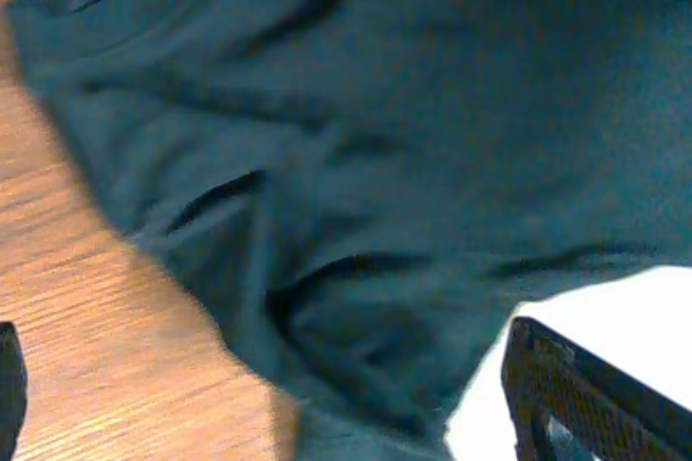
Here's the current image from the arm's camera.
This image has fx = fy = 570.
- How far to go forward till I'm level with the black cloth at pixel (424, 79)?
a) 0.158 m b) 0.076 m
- a) 0.158 m
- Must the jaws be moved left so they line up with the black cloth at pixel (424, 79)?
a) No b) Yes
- a) No
